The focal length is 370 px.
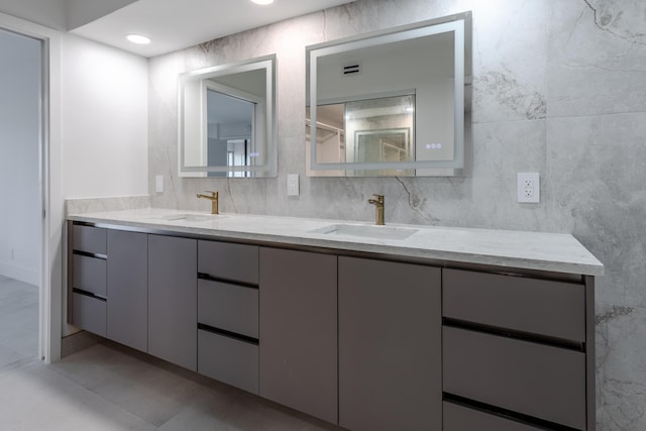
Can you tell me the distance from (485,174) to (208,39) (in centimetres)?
196

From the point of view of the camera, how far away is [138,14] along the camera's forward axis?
211 centimetres

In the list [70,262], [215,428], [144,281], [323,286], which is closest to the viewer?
[323,286]

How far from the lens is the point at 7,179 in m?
4.24

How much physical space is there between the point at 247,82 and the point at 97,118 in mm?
1087

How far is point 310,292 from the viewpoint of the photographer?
1.44m

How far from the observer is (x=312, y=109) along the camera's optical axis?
2.07 metres

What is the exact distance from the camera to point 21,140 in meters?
4.05

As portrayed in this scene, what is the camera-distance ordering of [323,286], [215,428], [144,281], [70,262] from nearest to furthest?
1. [323,286]
2. [215,428]
3. [144,281]
4. [70,262]

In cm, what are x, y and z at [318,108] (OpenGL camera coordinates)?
(-3, 59, -205)

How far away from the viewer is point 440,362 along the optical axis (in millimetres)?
1198

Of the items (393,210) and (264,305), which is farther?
(393,210)

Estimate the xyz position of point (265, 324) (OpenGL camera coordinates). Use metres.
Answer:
(-0.24, -0.46, -1.56)

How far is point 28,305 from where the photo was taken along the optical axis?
328 cm

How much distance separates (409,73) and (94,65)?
2.10 m

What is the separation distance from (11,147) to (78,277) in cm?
291

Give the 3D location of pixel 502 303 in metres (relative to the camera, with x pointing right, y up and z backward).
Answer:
(0.53, -0.26, -1.10)

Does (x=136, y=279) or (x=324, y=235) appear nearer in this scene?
(x=324, y=235)

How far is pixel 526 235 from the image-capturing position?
148cm

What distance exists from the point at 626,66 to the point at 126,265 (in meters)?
2.47

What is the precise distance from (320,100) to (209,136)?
35.4 inches

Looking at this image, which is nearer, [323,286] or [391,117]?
[323,286]

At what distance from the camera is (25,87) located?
13.0 ft
